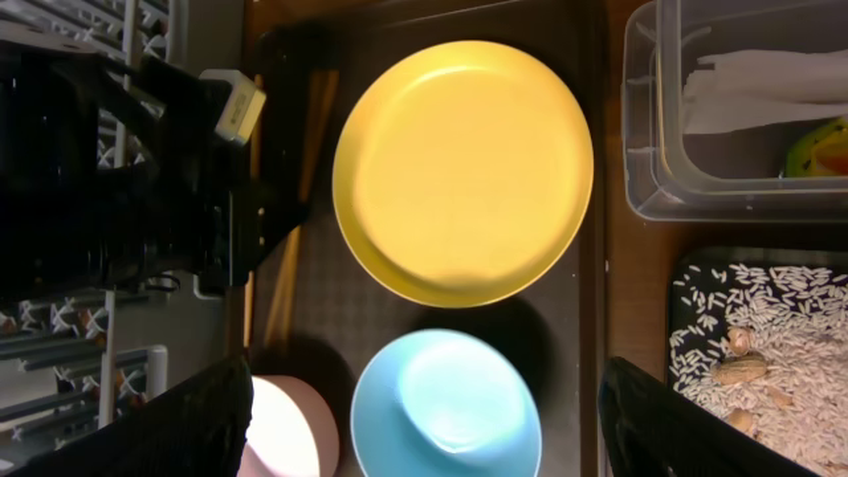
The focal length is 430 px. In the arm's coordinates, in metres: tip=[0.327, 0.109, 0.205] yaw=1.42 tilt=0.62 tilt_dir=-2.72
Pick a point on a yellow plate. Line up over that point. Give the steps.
Yellow plate: pixel (464, 166)
Where the gripper would land: (532, 312)
Error right in the picture: about -0.046 m
Error up in the picture: about 0.102 m
Picture right, in the arm's axes = (cos(yaw), sin(yaw)) = (cos(1.42), sin(1.42)) = (0.150, 0.989)
Picture up, in the arm's axes = (-sin(yaw), cos(yaw)) = (-0.989, 0.150)
Move = error right * picture right + error up * picture up = -0.046 * (0.150, 0.989) + 0.102 * (-0.989, 0.150) = (-0.108, -0.030) m
Target = tip + move = (0.327, 0.109) + (-0.108, -0.030) = (0.219, 0.079) m
Length of the move = sqrt((-0.108)^2 + (-0.030)^2) = 0.112 m
Already lined up (within 0.02 m)? 0.112 >= 0.02, so no
